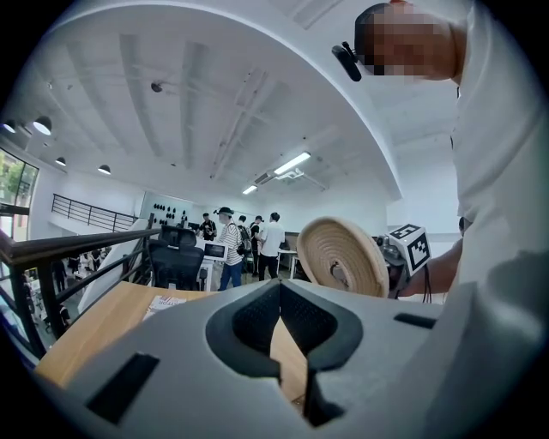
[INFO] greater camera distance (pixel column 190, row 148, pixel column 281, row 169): pixel column 190, row 148
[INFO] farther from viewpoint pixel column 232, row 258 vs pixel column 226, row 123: pixel column 226, row 123
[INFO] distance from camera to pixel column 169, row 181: 4.76 m
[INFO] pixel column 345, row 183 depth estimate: 3.23 m
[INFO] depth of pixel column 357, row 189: 2.93 m
